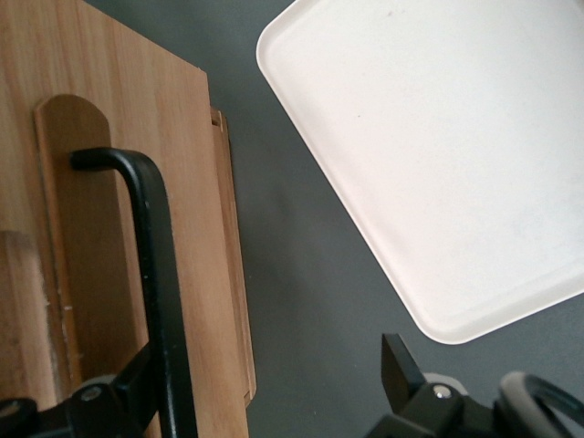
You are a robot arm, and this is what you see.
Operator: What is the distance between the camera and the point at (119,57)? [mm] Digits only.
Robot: 178
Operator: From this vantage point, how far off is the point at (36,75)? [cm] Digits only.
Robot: 13.7
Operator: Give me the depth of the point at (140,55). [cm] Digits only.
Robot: 19.3
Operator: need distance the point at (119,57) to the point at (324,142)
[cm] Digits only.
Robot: 23.4
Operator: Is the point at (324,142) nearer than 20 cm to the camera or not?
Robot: No
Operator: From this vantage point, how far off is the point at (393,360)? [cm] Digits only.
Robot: 11.5
